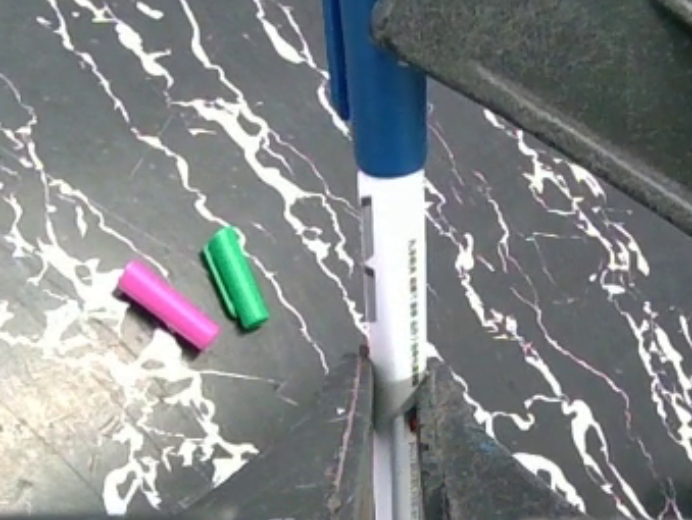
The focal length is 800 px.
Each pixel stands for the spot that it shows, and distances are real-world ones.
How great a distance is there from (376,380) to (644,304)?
35.1 cm

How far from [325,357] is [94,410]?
0.316 ft

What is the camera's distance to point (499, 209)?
0.424 meters

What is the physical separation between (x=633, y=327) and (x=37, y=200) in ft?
1.014

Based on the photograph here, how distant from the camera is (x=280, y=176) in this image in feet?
1.209

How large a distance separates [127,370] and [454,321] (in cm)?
15.4

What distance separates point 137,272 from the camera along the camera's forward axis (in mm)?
305

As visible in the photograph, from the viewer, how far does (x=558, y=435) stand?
15.01 inches

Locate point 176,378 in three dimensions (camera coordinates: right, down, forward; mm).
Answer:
(-64, 45, 310)

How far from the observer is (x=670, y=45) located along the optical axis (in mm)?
105

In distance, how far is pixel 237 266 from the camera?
0.328 metres

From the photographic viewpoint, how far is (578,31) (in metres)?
0.102

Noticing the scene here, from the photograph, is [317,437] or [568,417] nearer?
[317,437]

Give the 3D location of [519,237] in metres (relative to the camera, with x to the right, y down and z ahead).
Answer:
(0.093, -0.012, 0.422)

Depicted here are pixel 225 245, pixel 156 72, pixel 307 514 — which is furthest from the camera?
pixel 156 72

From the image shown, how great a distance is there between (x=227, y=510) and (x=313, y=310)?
10.55 inches

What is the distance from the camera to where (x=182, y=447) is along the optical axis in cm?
30.0

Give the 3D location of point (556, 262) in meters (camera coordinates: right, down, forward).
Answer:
(0.114, 0.001, 0.427)

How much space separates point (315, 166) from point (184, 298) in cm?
9.6

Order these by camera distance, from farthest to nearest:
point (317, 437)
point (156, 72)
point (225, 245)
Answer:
point (156, 72)
point (225, 245)
point (317, 437)

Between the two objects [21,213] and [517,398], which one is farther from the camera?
[517,398]

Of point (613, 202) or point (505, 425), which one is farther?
point (613, 202)

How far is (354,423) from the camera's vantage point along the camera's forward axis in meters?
0.112
